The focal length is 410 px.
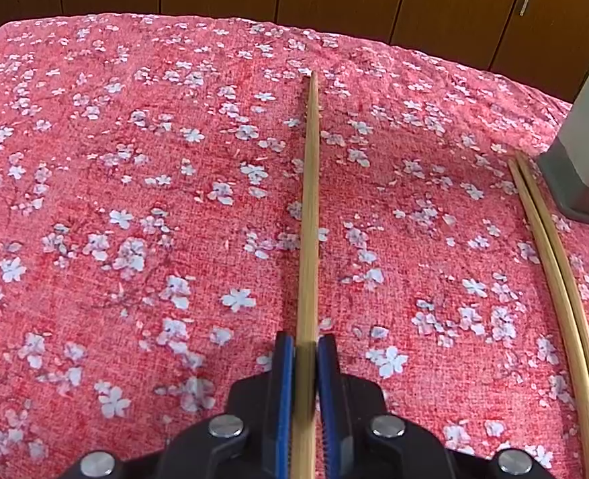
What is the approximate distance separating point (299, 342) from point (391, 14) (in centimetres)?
127.6

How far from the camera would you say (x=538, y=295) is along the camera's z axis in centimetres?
15.6

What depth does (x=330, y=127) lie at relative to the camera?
0.685 feet

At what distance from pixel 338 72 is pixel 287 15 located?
3.524 ft

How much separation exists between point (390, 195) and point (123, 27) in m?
0.239

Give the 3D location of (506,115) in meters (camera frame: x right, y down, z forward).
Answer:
(0.148, -0.087, 0.253)

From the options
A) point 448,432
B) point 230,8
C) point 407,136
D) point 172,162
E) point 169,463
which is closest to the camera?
point 169,463

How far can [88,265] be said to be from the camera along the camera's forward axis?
0.137 metres

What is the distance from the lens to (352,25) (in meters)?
1.166

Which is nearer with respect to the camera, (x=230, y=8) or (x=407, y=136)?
(x=407, y=136)

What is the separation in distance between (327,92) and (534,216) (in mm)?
135

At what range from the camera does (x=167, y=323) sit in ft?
0.419

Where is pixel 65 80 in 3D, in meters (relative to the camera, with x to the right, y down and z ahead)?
(-0.141, -0.098, 0.213)

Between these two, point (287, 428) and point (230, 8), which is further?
point (230, 8)

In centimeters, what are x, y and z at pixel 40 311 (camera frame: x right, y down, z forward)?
(-8.8, 2.4, 12.2)

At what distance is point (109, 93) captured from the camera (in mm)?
207

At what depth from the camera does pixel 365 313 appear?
0.460 feet

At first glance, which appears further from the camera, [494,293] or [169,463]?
[494,293]

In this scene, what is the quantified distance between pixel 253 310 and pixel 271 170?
0.071 metres

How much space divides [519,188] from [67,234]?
0.719ft

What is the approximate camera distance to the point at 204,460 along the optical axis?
2.58 inches

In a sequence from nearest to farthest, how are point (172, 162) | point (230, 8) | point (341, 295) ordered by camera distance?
point (341, 295)
point (172, 162)
point (230, 8)

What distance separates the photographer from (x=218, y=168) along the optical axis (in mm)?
178
